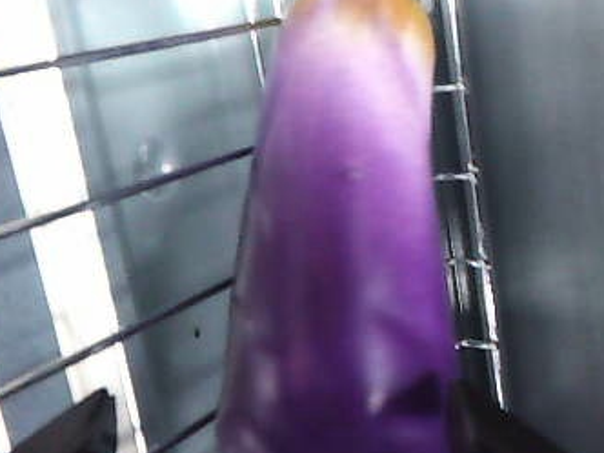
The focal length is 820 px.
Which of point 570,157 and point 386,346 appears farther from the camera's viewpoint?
point 570,157

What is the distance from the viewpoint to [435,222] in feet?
0.44

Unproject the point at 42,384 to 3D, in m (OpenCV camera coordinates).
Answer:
(-0.065, 0.040, 0.205)

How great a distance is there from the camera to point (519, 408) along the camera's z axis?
294mm

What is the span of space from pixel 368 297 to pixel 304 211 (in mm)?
17

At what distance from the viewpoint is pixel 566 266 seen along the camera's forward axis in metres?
0.27

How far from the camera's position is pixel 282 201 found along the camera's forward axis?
129 mm

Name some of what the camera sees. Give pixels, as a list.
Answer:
- wire rack [13,239]

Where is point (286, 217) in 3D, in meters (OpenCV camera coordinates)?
(-0.002, -0.001, 0.128)

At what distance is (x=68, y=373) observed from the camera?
0.21m

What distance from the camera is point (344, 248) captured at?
12.4 centimetres

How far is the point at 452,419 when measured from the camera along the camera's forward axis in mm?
119

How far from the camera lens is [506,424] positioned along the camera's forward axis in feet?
0.35

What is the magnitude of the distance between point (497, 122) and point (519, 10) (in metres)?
0.04

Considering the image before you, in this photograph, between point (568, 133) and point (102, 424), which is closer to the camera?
point (102, 424)

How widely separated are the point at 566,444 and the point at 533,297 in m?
0.06

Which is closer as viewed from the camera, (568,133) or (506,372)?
(568,133)

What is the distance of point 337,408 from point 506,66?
169 mm
